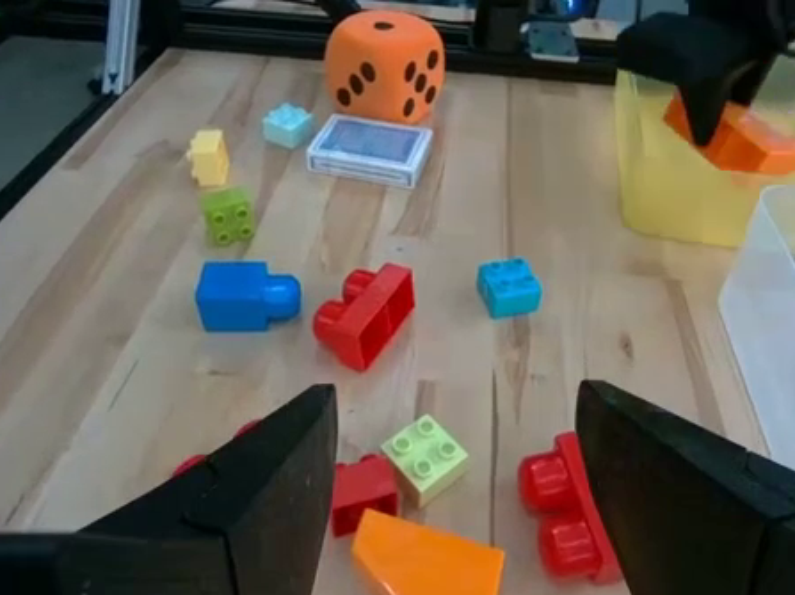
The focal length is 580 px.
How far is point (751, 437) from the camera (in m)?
0.32
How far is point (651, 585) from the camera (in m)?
0.08
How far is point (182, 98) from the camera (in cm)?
55.9
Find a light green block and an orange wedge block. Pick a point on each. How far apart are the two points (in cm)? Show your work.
Light green block: at (427, 455), depth ≈ 28.4 cm
Orange wedge block: at (427, 569), depth ≈ 23.4 cm
Offset in the image plane ≈ 3.5 cm
Depth offset = 28.4 - 23.4 = 5.0 cm
Distance = sqrt(offset in the image plane^2 + depth offset^2) = sqrt(3.5^2 + 5.0^2) = 6.1 cm
